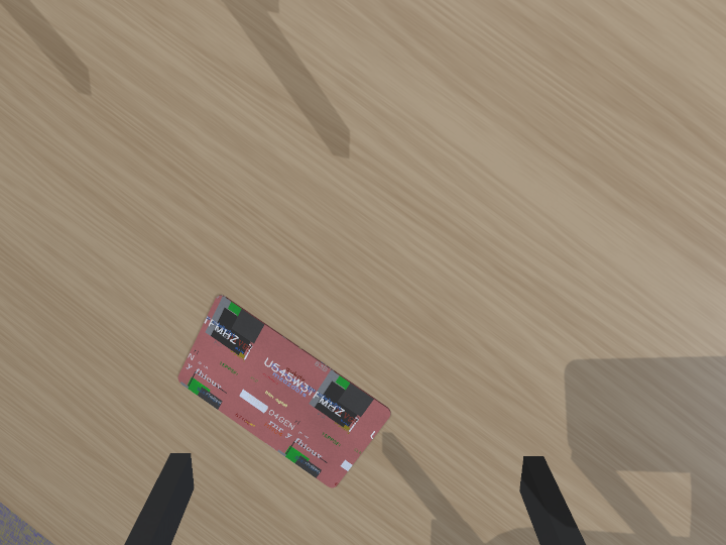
> Is my end effector aligned on the spot at pixel (361, 92) inside 4 centimeters?
no
> Is my end effector aligned on the card at (280, 393) inside 2 centimeters?
no
> Is my end effector aligned on the spot at pixel (185, 285) inside 3 centimeters?
no
> Where's the spot at pixel (706, 0) relative to the claw, left or right?
right
> How much approach distance remains between the fingertips and the card at (280, 393)?
around 11 centimeters
> Along the approach axis only, how far from the fingertips to the spot at pixel (361, 92)?
around 9 centimeters
